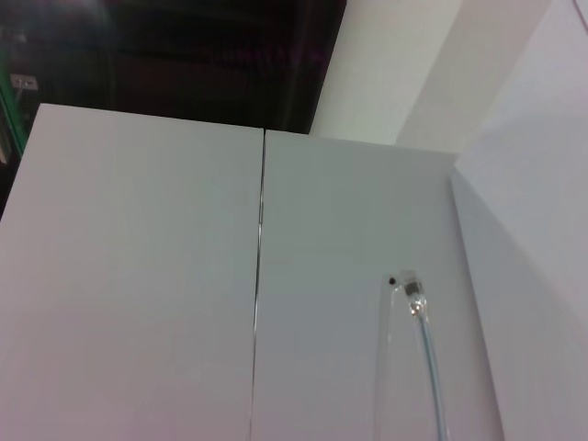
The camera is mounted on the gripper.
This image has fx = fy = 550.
Operator: What is the distance between the camera and point (433, 42), in m?
Robot: Approx. 1.36 m
Operator: Camera distance of point (420, 197), in m?
Robot: Approx. 0.99 m
Operator: Depth of point (324, 111) from the viewer, in m?
Robot: Approx. 2.40 m
